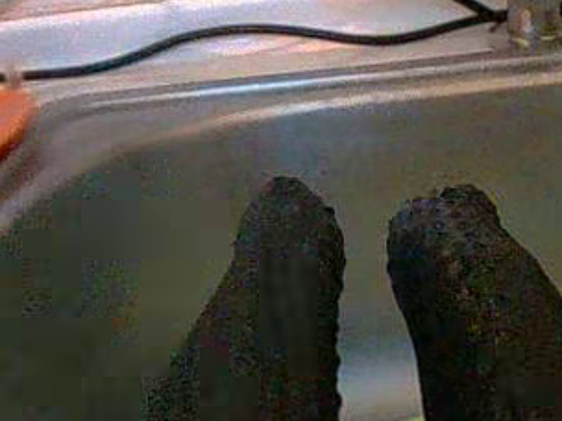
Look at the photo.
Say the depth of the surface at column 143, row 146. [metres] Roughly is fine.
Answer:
0.34 m.
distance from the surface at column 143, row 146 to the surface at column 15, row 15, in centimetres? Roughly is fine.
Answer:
17 cm.
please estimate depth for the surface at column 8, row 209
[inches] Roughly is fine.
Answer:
11 in.
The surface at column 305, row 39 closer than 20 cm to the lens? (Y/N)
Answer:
N.
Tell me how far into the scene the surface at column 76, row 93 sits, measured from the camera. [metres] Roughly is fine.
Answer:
0.41 m.
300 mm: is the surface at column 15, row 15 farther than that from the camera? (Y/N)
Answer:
Y.
